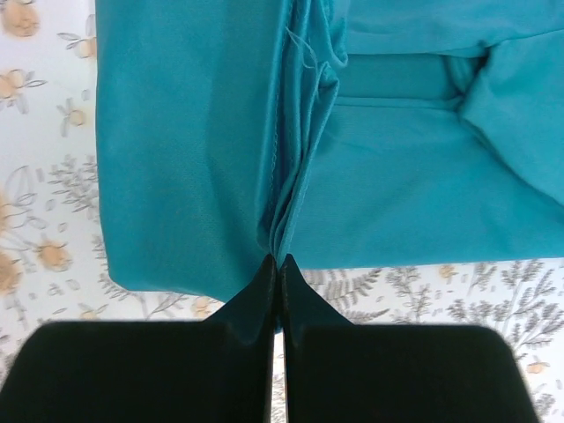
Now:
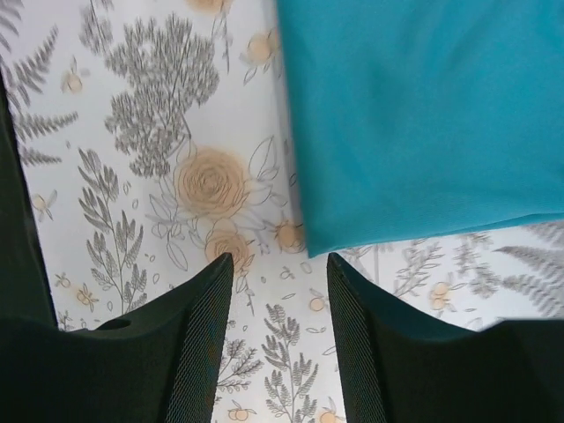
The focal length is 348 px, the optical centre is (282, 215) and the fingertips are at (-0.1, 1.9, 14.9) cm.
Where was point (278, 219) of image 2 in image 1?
[39, 241]
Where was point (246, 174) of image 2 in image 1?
[4, 199]
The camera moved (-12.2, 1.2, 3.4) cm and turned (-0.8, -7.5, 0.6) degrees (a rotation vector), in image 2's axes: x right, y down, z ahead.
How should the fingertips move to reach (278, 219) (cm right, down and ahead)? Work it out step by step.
In image 1: (39, 241)
Lens distortion: small
Without the rotation = (39, 241) rotated by (0.8, 7.5, -0.6) degrees = (102, 236)
Disparity in x = 102 - 278 = -176 px
Pixels from centre = 102 - 282 = -180 px
Depth = (focal length * move right - pixels from centre * move ahead) / disparity = (348 * (-12.2) - (-180) * 3.4) / (-176) = (-4245.6 - (-612)) / (-176) = -3633.6 / (-176) = 20.6 cm
Right of the camera = (x - centre x) * depth / focal length = (278 - 282) * 20.6 / 348 = -0.2 cm
Down from the camera = (y - centre y) * depth / focal length = (219 - 215) * 20.6 / 348 = 0.2 cm
Offset = (right, down, depth) - fingertips = (-0.2, 0.2, 20.6) - (-0.1, 1.9, 14.9) = (-0.1, -1.7, 5.7) cm
Between the fingers? no
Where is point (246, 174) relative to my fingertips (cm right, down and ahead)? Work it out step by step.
In image 1: (4, 199)
Lens distortion: small
Without the rotation = (4, 199) rotated by (0.8, 7.5, -0.6) degrees = (72, 198)
Disparity in x = 72 - 246 = -174 px
Pixels from centre = 72 - 282 = -210 px
Depth = (focal length * move right - pixels from centre * move ahead) / disparity = (348 * (-12.2) - (-210) * 3.4) / (-174) = (-4245.6 - (-714)) / (-174) = -3531.6 / (-174) = 20.3 cm
Right of the camera = (x - centre x) * depth / focal length = (246 - 282) * 20.3 / 348 = -2.1 cm
Down from the camera = (y - centre y) * depth / focal length = (174 - 215) * 20.3 / 348 = -2.4 cm
Offset = (right, down, depth) - fingertips = (-2.1, -2.4, 20.3) - (-0.1, 1.9, 14.9) = (-2.0, -4.3, 5.4) cm
Between the fingers? no
